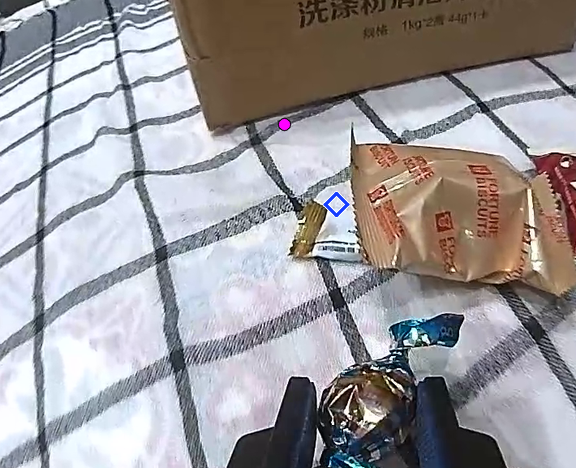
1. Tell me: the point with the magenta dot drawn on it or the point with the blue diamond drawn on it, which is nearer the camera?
The point with the blue diamond drawn on it
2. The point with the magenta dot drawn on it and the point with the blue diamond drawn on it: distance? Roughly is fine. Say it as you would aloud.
Seven centimetres
